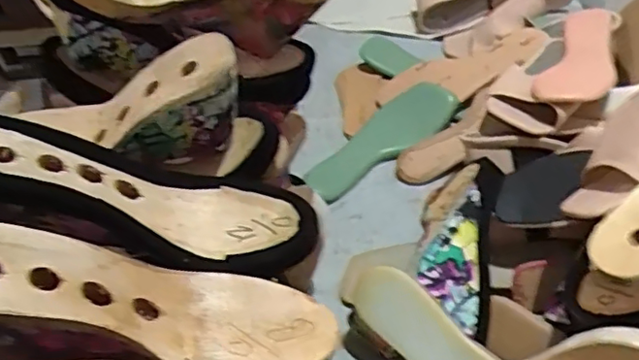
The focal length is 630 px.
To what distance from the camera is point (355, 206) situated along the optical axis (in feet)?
2.456

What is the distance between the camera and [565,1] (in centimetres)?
99.3

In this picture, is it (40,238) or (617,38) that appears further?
(617,38)

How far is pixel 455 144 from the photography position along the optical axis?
763 millimetres

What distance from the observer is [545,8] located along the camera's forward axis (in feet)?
3.198

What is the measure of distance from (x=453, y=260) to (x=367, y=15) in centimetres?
59.0

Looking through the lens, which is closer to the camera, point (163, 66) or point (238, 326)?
point (238, 326)

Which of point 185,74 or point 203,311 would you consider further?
point 185,74

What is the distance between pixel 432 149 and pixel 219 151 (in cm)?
33.0

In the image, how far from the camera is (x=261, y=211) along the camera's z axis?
0.455 meters

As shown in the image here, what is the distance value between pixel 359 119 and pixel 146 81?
0.414 m

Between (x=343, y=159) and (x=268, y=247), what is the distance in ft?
1.227

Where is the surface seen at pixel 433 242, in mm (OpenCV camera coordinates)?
(108, 58, 591)

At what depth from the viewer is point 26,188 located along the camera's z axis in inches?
15.19

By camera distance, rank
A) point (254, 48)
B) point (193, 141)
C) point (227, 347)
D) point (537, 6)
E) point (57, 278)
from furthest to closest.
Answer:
point (537, 6) > point (254, 48) > point (193, 141) > point (227, 347) > point (57, 278)

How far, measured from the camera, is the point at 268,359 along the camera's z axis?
1.246ft

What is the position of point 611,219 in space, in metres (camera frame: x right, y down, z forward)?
(0.230, 0.031, 0.498)

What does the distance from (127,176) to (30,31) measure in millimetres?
1651

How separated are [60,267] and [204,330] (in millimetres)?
95

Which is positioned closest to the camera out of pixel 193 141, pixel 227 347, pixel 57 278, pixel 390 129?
pixel 57 278

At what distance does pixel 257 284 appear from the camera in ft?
1.368

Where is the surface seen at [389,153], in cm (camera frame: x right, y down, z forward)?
(8.8, -3.3, 80.1)

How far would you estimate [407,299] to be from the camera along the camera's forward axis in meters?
0.496
